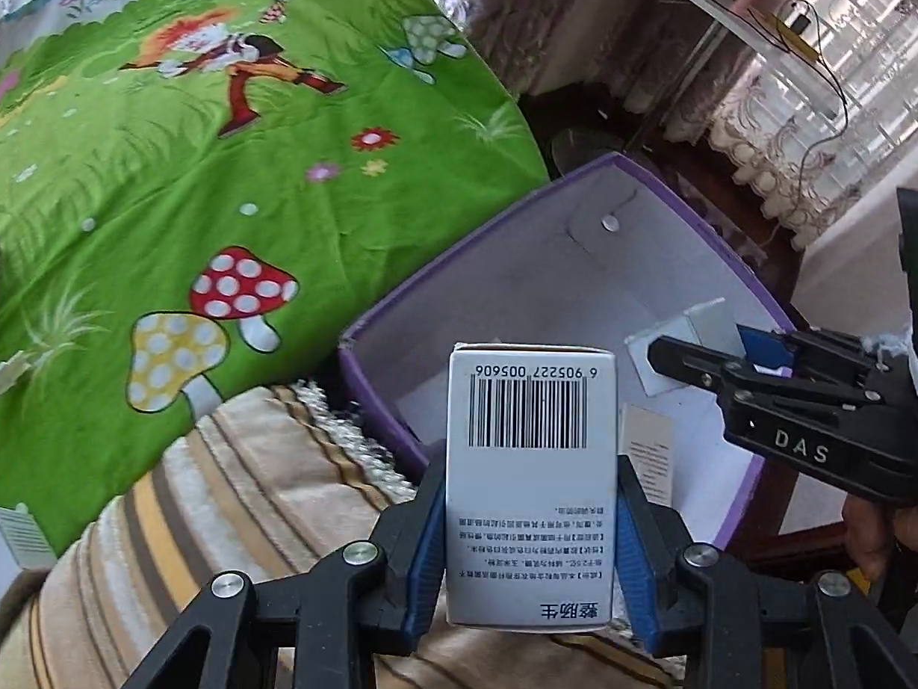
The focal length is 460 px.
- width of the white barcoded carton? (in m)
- approximately 0.039 metres
